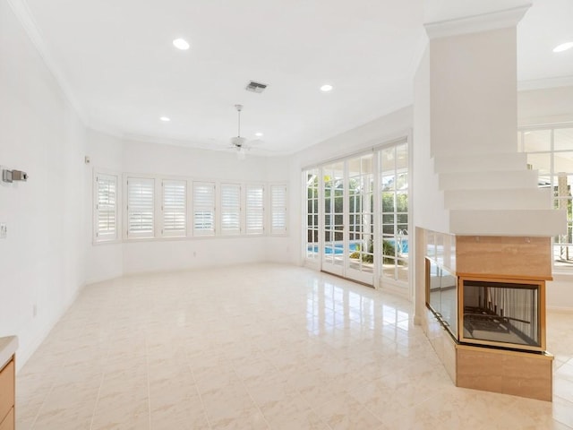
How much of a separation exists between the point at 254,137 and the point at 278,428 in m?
5.45

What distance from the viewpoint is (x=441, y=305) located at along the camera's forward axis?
8.86 feet

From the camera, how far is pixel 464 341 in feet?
7.41

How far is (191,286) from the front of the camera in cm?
529

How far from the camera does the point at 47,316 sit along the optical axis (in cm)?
319

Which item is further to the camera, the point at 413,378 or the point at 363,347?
the point at 363,347

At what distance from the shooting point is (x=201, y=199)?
6.95m

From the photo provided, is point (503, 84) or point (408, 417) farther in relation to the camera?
point (503, 84)

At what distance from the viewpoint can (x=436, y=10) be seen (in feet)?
7.94

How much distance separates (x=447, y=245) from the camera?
244 cm

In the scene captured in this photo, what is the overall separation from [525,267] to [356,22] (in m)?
2.48

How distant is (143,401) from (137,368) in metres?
0.52

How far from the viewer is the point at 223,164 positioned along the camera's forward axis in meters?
7.21

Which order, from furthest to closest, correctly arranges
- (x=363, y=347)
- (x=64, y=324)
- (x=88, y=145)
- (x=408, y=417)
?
(x=88, y=145), (x=64, y=324), (x=363, y=347), (x=408, y=417)

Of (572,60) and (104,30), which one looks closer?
(104,30)

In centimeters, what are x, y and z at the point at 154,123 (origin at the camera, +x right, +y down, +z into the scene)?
(-248, -172, 536)

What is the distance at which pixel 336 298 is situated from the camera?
450cm

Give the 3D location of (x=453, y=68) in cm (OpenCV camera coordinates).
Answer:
(152, -134, 261)

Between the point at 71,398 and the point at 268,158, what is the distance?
6.49m

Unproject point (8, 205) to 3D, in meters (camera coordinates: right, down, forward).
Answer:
(-2.26, -0.08, 2.32)

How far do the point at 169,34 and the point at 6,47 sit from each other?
50.2 inches

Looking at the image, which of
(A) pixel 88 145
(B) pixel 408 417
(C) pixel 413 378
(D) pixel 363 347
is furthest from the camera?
(A) pixel 88 145

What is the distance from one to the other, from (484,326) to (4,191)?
398 cm
